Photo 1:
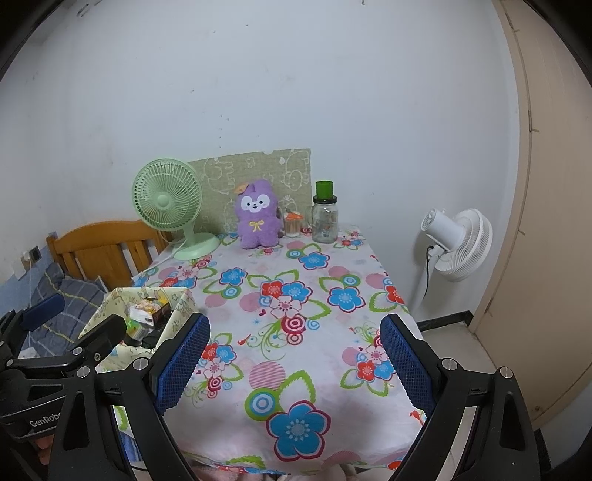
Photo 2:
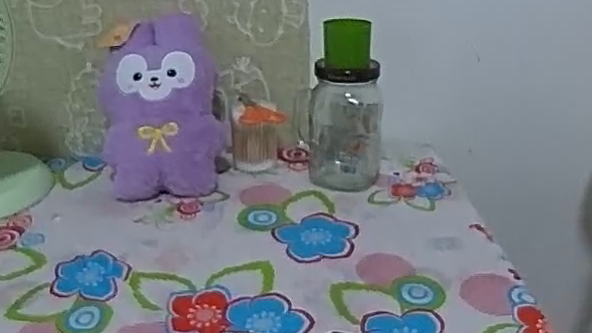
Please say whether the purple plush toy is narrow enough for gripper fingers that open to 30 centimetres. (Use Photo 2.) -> Yep.
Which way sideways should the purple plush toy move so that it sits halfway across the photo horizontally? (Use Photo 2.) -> right
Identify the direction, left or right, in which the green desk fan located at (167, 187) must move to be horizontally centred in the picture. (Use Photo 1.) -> right
